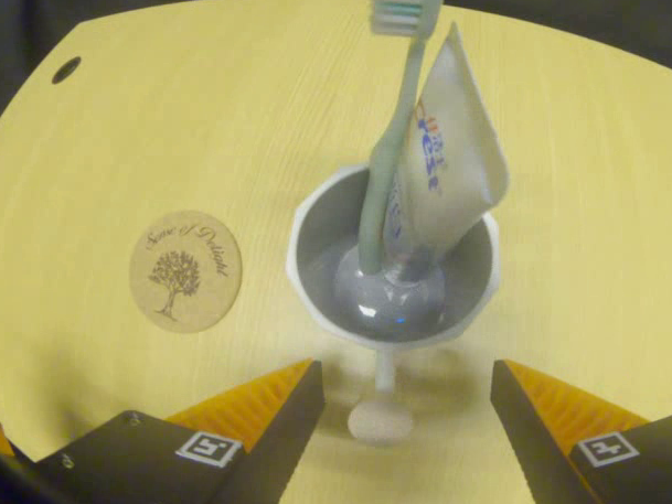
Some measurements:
Q1. Guess how far the spot at pixel (469, 3) is from the lens. Use a full sentence.
A1. Seen from the camera, the spot at pixel (469, 3) lies at a depth of 31.7 cm.

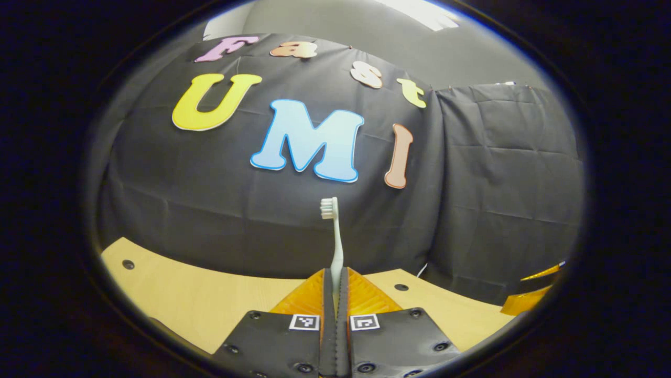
Q2. Guess how far the spot at pixel (272, 115) is from the lens. Use a full sentence.
A2. Seen from the camera, the spot at pixel (272, 115) lies at a depth of 50.8 cm.

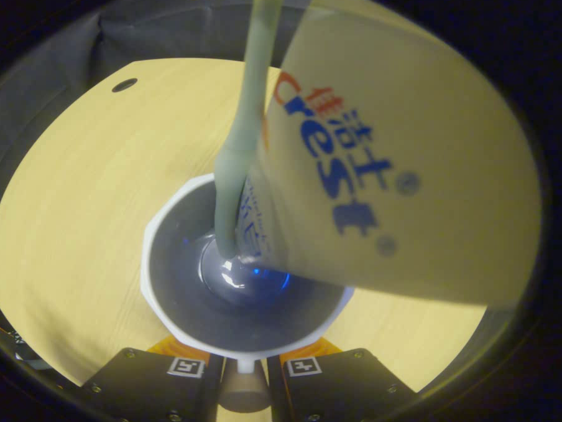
Q3. Guess how far the spot at pixel (146, 98) is from the lens. Use a full sentence.
A3. Seen from the camera, the spot at pixel (146, 98) lies at a depth of 20.7 cm.

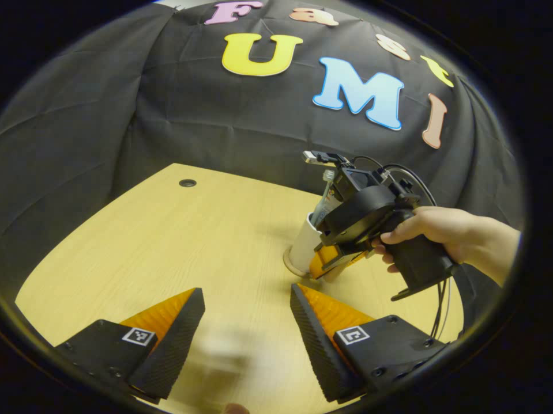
Q4. Guess how far the spot at pixel (154, 192) is from the lens. Use a full sentence.
A4. Seen from the camera, the spot at pixel (154, 192) lies at a depth of 47.2 cm.

